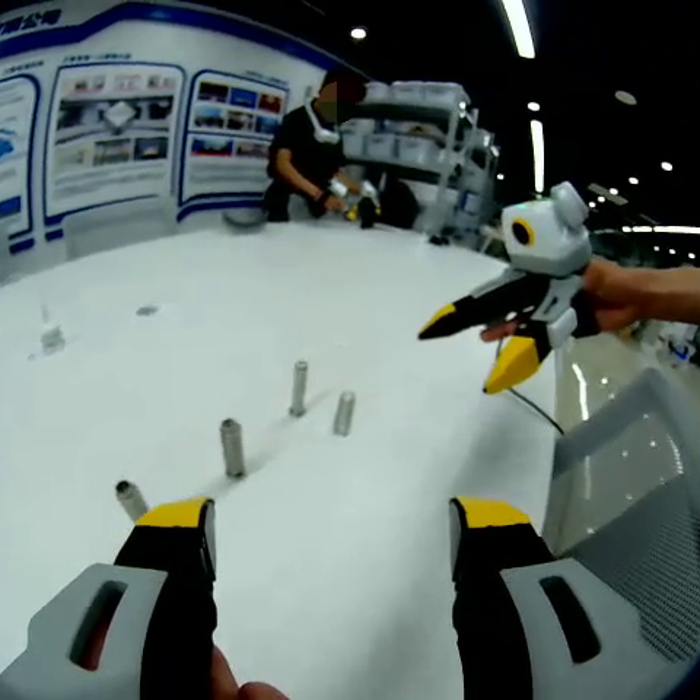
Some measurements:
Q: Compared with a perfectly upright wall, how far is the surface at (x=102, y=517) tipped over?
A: 90 deg
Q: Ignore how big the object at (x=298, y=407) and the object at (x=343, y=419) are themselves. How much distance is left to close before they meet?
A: 2.8 cm
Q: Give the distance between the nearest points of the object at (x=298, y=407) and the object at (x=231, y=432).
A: 8.1 cm
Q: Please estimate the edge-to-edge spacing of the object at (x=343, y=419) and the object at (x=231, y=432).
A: 9.3 cm
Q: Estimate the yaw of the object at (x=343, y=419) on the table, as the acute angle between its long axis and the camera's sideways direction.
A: 87 deg
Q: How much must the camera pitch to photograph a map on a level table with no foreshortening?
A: 60 deg
